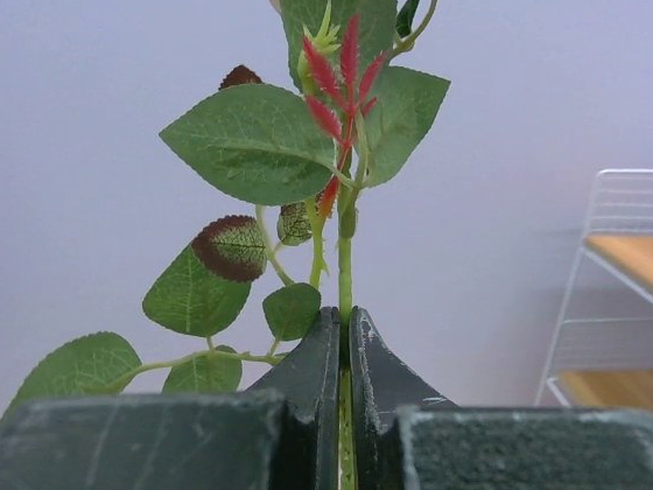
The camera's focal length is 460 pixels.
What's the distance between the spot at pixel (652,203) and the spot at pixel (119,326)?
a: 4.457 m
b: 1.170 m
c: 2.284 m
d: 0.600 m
d
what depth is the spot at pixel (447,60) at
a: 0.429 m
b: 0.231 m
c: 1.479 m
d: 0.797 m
a
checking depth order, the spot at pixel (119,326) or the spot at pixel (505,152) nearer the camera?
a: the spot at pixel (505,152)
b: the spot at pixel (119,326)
a
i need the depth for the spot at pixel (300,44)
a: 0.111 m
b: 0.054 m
a
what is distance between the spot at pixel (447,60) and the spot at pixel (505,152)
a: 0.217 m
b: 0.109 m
b
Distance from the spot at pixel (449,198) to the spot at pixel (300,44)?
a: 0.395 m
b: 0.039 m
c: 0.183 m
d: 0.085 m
a
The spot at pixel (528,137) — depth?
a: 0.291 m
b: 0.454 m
b
